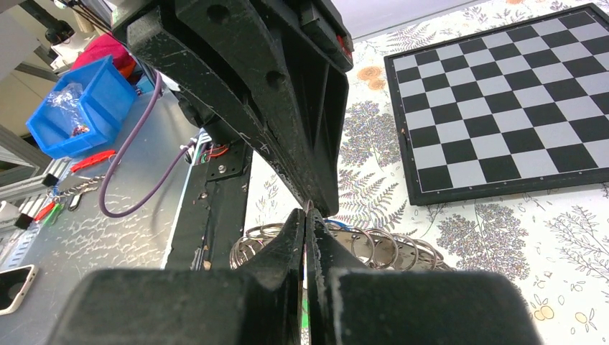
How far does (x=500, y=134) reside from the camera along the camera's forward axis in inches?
15.20

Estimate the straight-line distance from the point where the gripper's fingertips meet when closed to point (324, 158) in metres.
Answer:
0.036

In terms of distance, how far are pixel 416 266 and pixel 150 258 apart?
15.23 inches

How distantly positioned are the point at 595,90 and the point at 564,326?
0.292m

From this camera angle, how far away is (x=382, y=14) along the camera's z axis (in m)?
0.716

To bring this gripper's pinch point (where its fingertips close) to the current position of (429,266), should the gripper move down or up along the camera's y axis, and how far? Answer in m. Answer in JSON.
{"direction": "down", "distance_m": 0.079}

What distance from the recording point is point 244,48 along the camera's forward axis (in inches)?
4.53

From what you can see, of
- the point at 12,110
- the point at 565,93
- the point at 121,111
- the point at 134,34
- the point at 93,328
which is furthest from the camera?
the point at 12,110

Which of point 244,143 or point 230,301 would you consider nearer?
point 230,301

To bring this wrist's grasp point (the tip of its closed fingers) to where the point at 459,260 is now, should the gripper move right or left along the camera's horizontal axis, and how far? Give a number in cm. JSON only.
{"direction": "right", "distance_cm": 16.4}

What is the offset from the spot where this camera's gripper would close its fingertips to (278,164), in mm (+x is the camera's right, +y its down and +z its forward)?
(-14, -24, 5)

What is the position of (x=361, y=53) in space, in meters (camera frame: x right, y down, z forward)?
(0.109, -0.246, 0.623)

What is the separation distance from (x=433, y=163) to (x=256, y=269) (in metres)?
0.362

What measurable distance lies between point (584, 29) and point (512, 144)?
0.243 meters

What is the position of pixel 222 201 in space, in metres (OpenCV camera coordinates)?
(-0.135, 0.041, 0.497)

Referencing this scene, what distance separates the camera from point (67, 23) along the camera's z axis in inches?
47.08

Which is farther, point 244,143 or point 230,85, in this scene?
point 244,143

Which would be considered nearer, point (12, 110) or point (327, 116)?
point (327, 116)

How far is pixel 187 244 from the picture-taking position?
46.6 cm

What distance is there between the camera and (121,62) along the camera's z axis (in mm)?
845

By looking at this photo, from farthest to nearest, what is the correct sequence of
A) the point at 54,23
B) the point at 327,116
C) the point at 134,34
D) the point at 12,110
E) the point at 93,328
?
1. the point at 12,110
2. the point at 54,23
3. the point at 327,116
4. the point at 134,34
5. the point at 93,328

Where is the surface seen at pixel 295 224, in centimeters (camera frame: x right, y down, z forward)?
(-0.5, 1.8, 11.8)

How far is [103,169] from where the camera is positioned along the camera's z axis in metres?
0.677

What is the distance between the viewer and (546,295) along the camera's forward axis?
0.946 feet

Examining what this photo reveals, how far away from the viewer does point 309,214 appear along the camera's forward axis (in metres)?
0.134

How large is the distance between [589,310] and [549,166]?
14.8cm

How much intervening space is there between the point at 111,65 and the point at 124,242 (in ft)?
1.641
